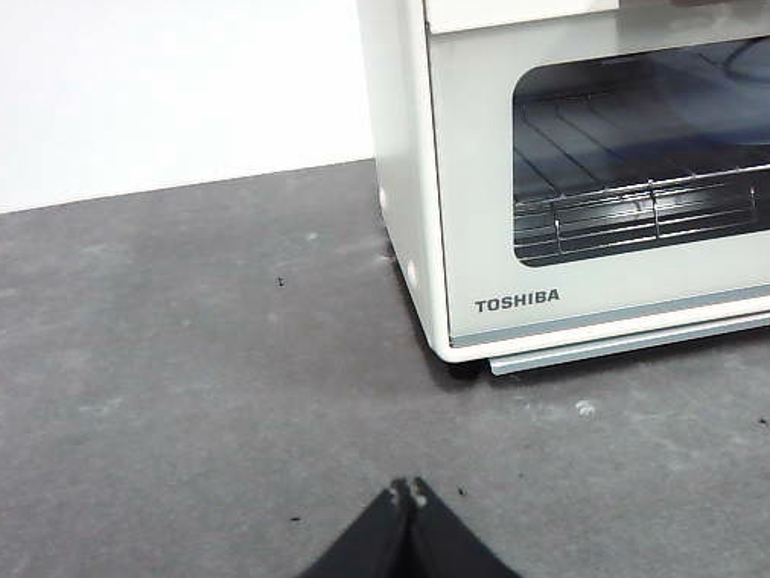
* **the blue bowl @ (763,90) approach-axis distance ahead of gripper (cm):** 21.5
* **lateral gap from the fingertips to the blue bowl @ (763,90) (cm):** right by 15.2
